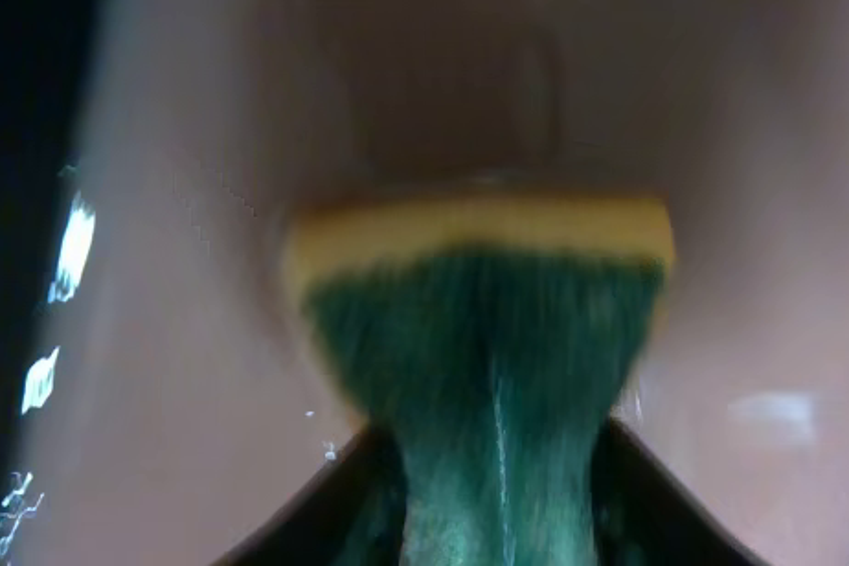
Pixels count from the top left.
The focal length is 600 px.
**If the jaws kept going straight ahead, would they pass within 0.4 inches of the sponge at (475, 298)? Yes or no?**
no

